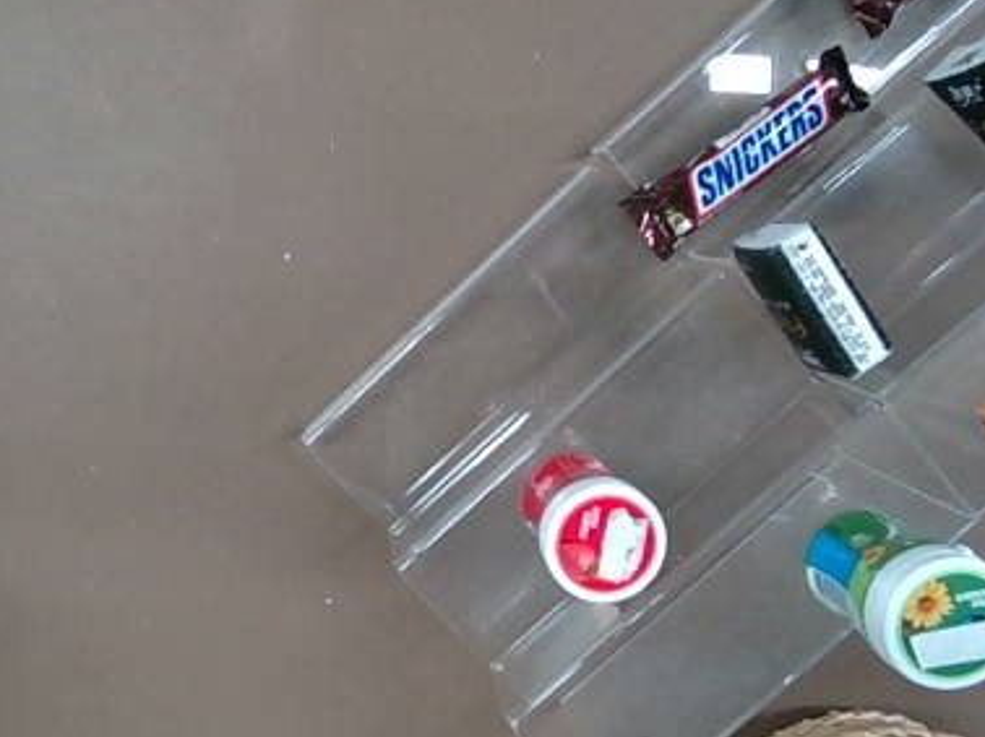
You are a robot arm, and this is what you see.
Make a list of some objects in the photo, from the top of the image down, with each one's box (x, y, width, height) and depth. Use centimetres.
1. chocolate bar: [620, 47, 248, 213], 50.9 cm
2. chocolate bar: [732, 224, 159, 154], 43.6 cm
3. white red-labeled jar: [524, 453, 143, 149], 40.9 cm

